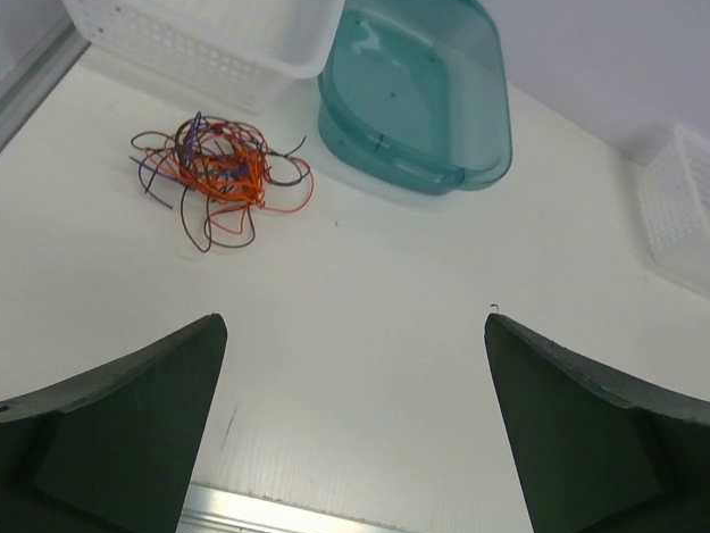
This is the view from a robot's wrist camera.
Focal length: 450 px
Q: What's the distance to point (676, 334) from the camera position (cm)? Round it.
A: 68 cm
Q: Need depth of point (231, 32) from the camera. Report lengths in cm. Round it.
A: 54 cm
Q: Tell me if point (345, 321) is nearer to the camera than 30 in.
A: Yes
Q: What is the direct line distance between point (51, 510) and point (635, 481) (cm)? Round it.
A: 9 cm
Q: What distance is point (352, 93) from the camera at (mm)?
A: 585 mm
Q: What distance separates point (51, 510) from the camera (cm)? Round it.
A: 7 cm
